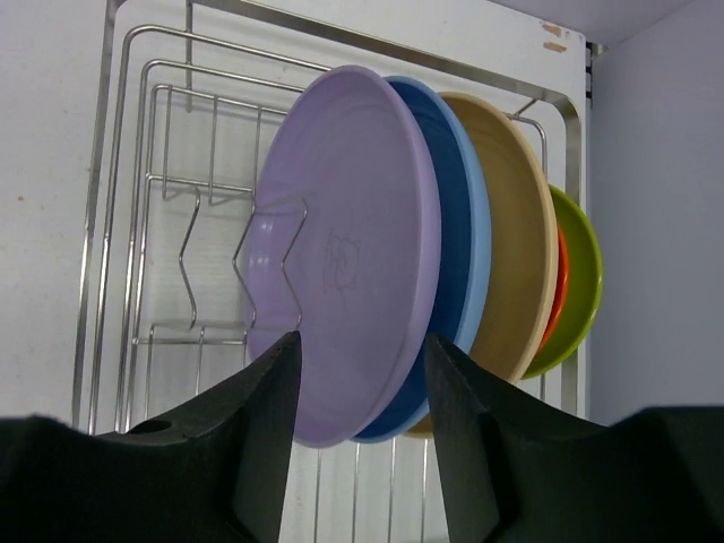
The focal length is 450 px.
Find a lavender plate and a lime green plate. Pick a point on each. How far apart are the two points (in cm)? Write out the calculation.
Lavender plate: at (347, 197), depth ≈ 23.7 cm
Lime green plate: at (584, 253), depth ≈ 28.7 cm
Offset across the image ≈ 15.4 cm
Depth offset = 28.7 - 23.7 = 5.0 cm
Distance = sqrt(offset across the image^2 + depth offset^2) = sqrt(15.4^2 + 5.0^2) = 16.2 cm
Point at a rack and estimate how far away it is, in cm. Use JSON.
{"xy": [137, 319], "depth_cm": 30.3}
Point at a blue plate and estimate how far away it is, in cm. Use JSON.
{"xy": [456, 317], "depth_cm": 17.8}
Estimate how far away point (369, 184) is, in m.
0.221
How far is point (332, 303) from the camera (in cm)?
24.4
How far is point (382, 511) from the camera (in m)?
0.369
